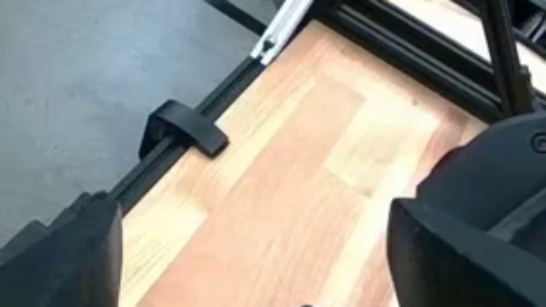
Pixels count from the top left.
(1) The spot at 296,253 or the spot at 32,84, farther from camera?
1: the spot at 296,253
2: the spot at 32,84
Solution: 2: the spot at 32,84
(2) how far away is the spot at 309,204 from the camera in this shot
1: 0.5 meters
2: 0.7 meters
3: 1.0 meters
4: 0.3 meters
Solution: 1: 0.5 meters
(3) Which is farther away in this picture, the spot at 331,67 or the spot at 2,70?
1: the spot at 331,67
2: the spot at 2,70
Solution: 2: the spot at 2,70
